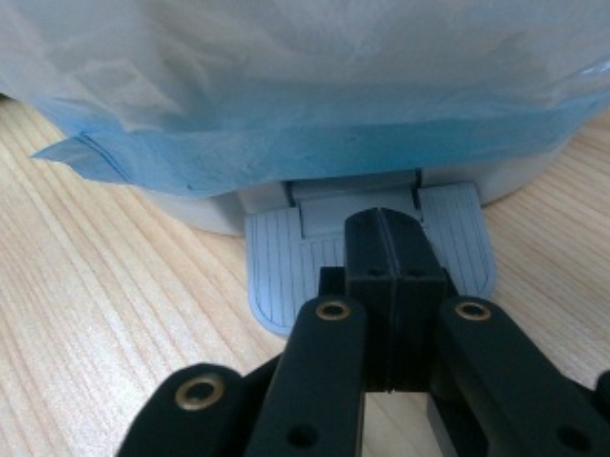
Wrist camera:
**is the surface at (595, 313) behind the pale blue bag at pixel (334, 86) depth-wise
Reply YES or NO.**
YES

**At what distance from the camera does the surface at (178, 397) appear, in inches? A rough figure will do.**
2 inches

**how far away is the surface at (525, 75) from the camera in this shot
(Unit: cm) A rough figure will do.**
7 centimeters

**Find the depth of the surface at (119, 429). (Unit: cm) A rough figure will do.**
12 centimeters

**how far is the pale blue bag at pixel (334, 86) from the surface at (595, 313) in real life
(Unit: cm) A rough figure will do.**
9 centimeters

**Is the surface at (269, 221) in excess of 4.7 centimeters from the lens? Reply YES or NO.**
YES

